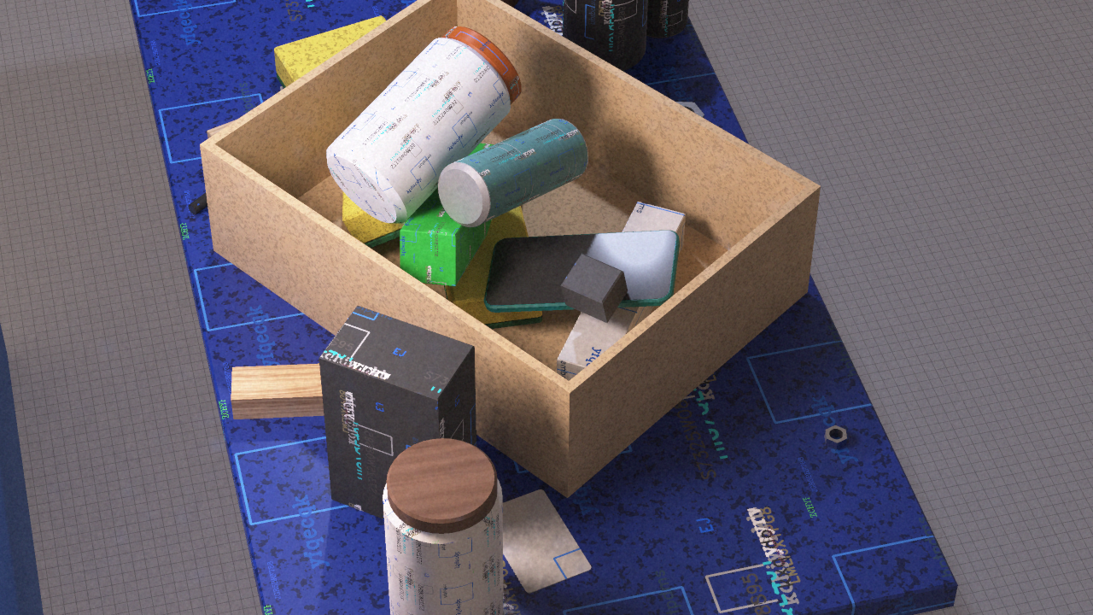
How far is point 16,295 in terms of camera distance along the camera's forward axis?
3.19 m

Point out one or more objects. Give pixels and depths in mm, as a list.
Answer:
- jar (423, 124): 1864 mm
- can (512, 172): 1866 mm

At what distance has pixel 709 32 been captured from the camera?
3581 mm

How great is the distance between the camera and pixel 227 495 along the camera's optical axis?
294.7cm

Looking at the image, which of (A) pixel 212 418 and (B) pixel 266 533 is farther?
(A) pixel 212 418

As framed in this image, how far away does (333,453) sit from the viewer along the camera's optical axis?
177.5 centimetres

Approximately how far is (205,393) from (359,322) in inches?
54.14

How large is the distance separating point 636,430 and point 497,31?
411mm

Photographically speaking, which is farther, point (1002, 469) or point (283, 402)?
point (1002, 469)

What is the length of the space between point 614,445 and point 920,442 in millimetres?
1252

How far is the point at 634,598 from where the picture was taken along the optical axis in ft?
5.76

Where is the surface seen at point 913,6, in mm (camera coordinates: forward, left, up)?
(3628, -559, 459)

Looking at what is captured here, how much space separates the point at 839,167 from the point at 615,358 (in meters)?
1.67

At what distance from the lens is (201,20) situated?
2.22 metres

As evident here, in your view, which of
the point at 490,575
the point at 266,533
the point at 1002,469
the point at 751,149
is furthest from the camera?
the point at 1002,469

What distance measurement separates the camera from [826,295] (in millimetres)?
3196

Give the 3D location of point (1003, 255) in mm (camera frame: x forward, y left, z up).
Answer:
(3252, -625, 71)

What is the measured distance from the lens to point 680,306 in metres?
1.80
